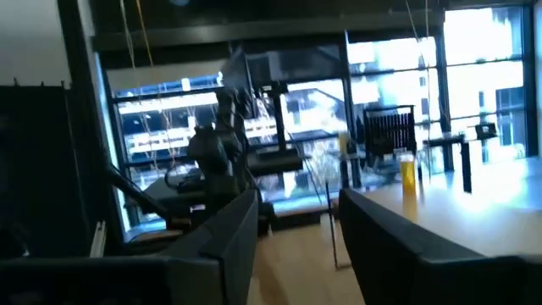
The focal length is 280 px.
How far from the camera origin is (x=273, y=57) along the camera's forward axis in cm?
357.4

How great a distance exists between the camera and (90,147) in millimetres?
672

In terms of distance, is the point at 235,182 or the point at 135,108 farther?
the point at 135,108

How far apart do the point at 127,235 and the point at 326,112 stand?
3273 mm

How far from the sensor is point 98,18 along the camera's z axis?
10.581ft

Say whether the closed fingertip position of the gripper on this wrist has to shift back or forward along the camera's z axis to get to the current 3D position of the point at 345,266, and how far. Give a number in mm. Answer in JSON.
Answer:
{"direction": "forward", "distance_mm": 433}

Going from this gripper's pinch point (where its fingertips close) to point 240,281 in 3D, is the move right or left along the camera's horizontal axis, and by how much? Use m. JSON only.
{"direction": "left", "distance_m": 0.021}

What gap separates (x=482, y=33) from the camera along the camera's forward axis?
3830 millimetres

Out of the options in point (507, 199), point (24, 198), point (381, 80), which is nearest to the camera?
point (24, 198)

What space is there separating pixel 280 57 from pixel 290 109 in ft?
2.279

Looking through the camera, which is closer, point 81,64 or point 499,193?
point 81,64

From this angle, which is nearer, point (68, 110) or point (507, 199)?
point (68, 110)

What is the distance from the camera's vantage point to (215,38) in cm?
341.7

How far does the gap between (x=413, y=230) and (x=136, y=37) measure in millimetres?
3949

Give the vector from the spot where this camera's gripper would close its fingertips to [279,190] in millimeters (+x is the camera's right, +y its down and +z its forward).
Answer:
(22, 489, 3674)

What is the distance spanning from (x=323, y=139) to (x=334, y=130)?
0.207 metres

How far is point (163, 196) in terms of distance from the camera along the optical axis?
1.080 metres

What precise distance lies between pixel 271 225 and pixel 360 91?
3.333 metres

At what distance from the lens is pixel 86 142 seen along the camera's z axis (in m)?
0.671

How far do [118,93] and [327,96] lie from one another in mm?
2681

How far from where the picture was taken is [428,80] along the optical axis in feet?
12.456

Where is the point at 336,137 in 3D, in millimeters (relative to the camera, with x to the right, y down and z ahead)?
(819, -213, 3755)

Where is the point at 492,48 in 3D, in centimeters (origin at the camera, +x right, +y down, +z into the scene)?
(308.1, -149.4, 387.7)

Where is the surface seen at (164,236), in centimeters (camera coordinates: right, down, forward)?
(-31.7, 23.7, 77.3)

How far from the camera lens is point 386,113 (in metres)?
2.331

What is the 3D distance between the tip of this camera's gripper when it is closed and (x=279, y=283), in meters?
0.464

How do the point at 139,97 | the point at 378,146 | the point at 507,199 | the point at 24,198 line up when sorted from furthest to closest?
the point at 139,97 > the point at 507,199 > the point at 378,146 > the point at 24,198
